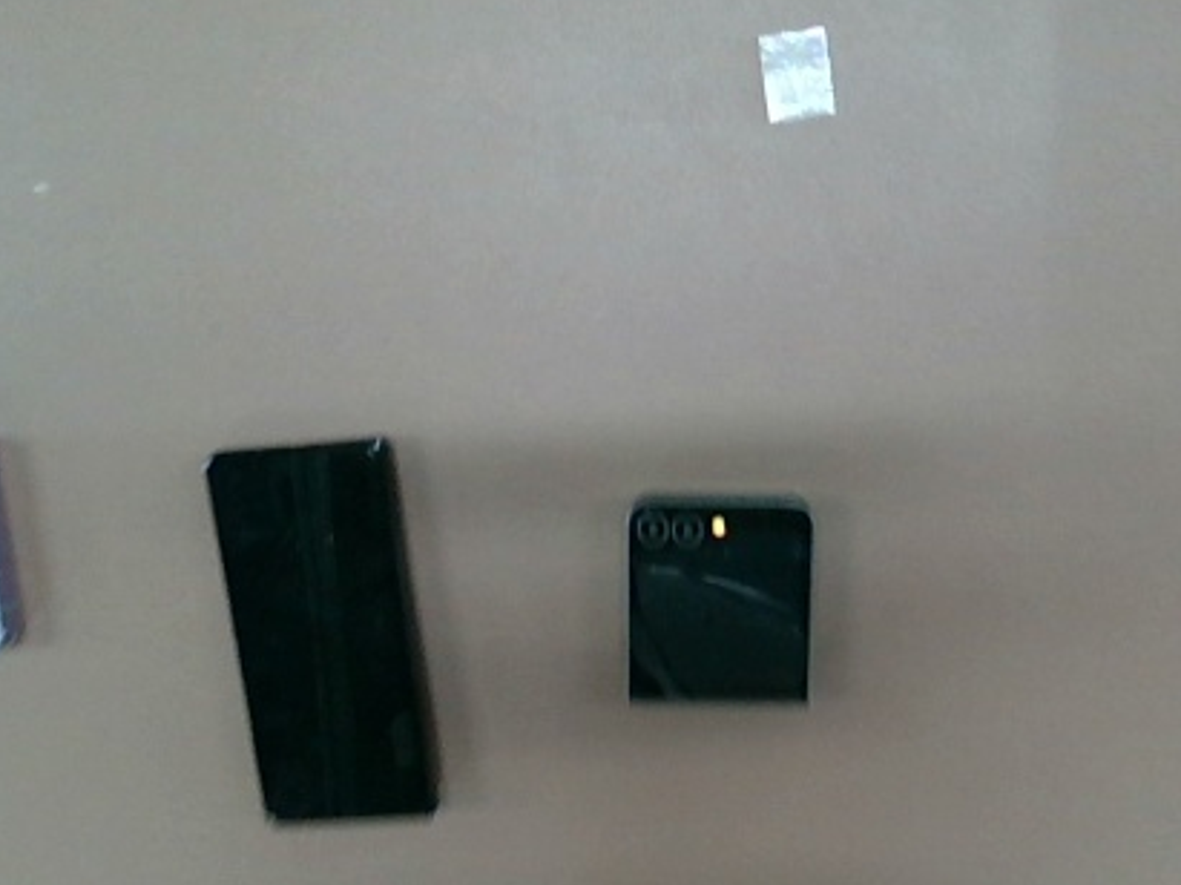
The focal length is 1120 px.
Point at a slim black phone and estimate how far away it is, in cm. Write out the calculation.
Location: (306, 515)
Opposite edges: (297, 447), (352, 816)
Span in the image = √((352 − 297)² + (816 − 447)²) = 373 px
Real span ≈ 15.2 cm
Depth = focal length × real span ÷ span in the image = 1120 × 15.2 ÷ 373 = 45.6 cm
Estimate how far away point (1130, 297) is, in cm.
41.6
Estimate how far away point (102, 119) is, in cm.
40.3
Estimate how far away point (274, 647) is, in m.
0.440
